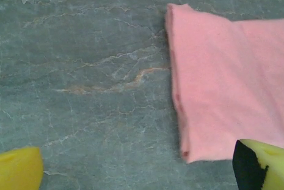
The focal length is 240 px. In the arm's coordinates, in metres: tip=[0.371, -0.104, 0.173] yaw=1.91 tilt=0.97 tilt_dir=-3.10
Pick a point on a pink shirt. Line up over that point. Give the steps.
Pink shirt: pixel (234, 94)
Spot straight below the gripper: (73, 169)
Offset right in the picture ≈ 0.190 m
Offset up in the picture ≈ 0.089 m
Picture right, in the arm's axes = (cos(yaw), sin(yaw)) = (cos(1.91), sin(1.91)) = (-0.333, 0.943)
Picture up, in the arm's axes = (-sin(yaw), cos(yaw)) = (-0.943, -0.333)
Move = offset right × picture right + offset up × picture up = 0.190 × (-0.333, 0.943) + 0.089 × (-0.943, -0.333) = (-0.147, 0.150) m
Goal = tip + move = (0.371, -0.104) + (-0.147, 0.150) = (0.224, 0.046) m
Length of the move = √((-0.147)² + 0.150²) = 0.210 m
Already lined up (within 0.02 m)? 0.210 ≥ 0.02, so no
